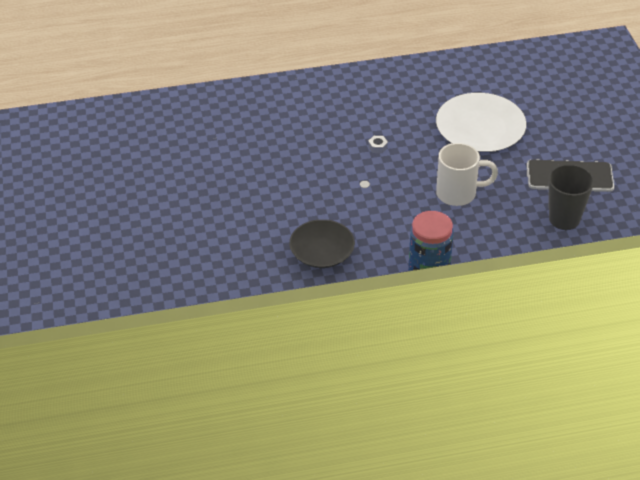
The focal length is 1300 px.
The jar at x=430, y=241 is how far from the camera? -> The jar at x=430, y=241 appears at a camera distance of 2.17 m.
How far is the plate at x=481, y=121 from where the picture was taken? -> The plate at x=481, y=121 has a depth from the camera of 2.57 m.
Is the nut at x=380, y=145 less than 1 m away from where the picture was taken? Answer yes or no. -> No.
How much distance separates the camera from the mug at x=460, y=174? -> Measured from the camera, the mug at x=460, y=174 is 2.35 m away.
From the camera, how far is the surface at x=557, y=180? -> The distance between the lens and the surface at x=557, y=180 is 2.35 m.
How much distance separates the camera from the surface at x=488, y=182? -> The surface at x=488, y=182 appears at a camera distance of 2.41 m.
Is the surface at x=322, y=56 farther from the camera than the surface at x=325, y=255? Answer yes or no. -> Yes.
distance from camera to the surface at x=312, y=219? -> The surface at x=312, y=219 lies at roughly 2.39 m from the camera.
